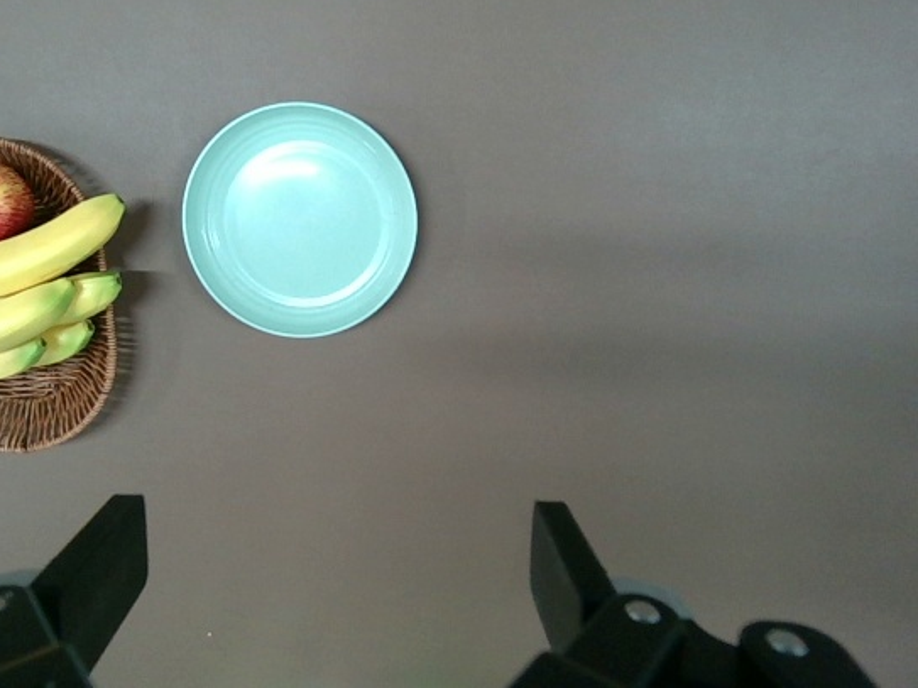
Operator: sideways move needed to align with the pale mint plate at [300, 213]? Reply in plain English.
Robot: My estimate is 6.2 cm to the left.
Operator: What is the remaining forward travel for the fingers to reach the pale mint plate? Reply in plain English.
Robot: 41.5 cm.
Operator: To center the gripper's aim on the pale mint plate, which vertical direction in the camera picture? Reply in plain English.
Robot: I'd say up.
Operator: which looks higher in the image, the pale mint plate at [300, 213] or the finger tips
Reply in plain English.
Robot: In the image, the pale mint plate at [300, 213] appears higher than the finger tips.
